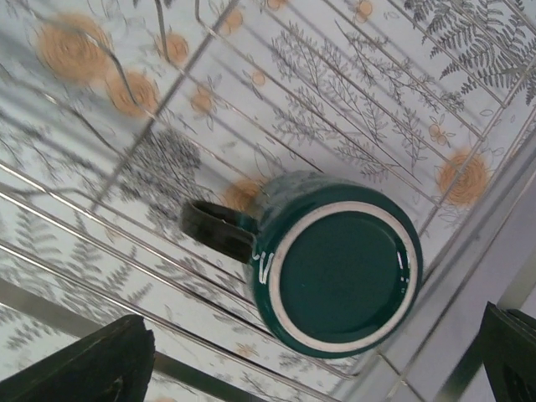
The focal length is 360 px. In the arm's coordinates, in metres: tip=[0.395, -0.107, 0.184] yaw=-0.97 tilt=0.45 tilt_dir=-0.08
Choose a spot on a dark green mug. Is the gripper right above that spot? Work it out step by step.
Dark green mug: pixel (323, 236)
Going straight down, the gripper lands at: (284, 270)
Offset right in the image ≈ 0.018 m
Offset up in the image ≈ 0.013 m
Image right, in the arm's axes = (cos(yaw), sin(yaw)) = (cos(-0.97), sin(-0.97)) = (0.565, -0.825)
Image up, in the arm's axes = (-sin(yaw), cos(yaw)) = (0.825, 0.565)
Move = offset right × image right + offset up × image up = 0.018 × (0.565, -0.825) + 0.013 × (0.825, 0.565) = (0.021, -0.008) m
Goal = tip + move = (0.395, -0.107) + (0.021, -0.008) = (0.416, -0.115) m
Length of the move = √(0.021² + (-0.008)²) = 0.022 m
Lined up (within 0.02 m)? 0.022 ≥ 0.02, so no
